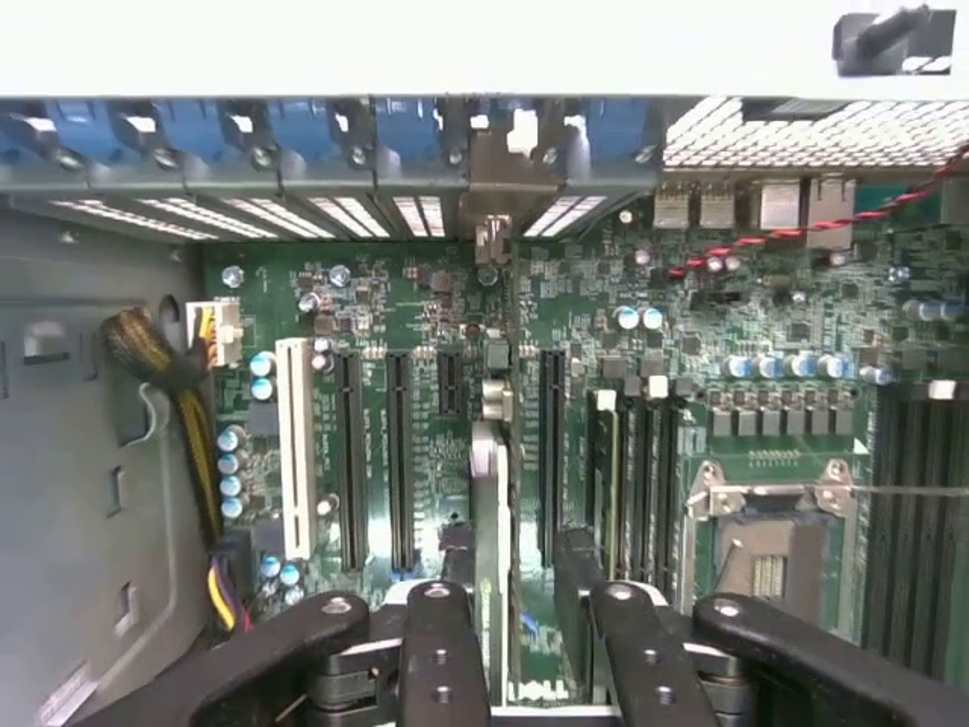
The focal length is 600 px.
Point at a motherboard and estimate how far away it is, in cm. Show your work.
Position in the image: (682, 385)
Edge pixels: (222, 486), (894, 424)
Size in pixels = √((894 - 222)² + (486 - 424)²) = 675 px
Real size ≈ 27.8 cm
Depth = focal length × real size / size in pixels = 600 × 27.8 / 675 = 24.7 cm
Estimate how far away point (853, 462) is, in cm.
25.1
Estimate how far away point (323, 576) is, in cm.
24.6
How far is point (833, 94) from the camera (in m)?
0.089
